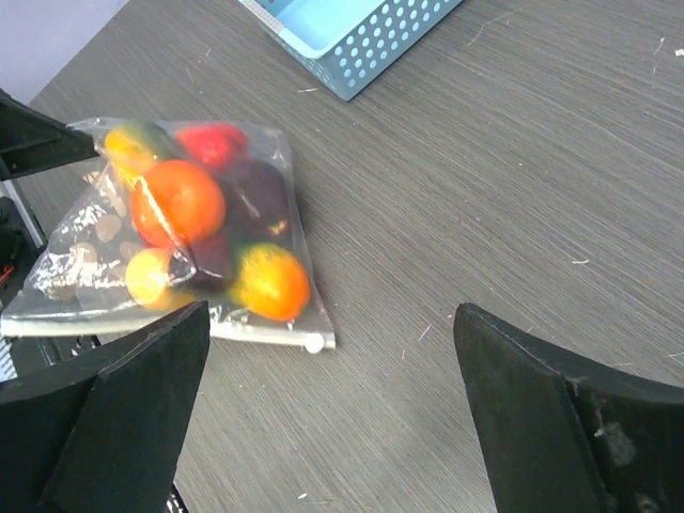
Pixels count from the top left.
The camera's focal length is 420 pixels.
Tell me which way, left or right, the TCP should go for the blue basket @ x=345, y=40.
Right!

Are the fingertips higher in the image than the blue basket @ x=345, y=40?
No.

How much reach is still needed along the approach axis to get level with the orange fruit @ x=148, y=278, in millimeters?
Roughly 123 millimeters.

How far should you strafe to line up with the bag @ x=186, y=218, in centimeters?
It's 12.1 centimeters to the left.

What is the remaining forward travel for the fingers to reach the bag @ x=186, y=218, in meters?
Approx. 0.166 meters.

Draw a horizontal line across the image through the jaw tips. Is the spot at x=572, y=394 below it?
Yes.

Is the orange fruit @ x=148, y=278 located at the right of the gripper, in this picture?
no

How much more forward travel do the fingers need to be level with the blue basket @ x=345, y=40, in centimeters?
It's 32.9 centimeters.

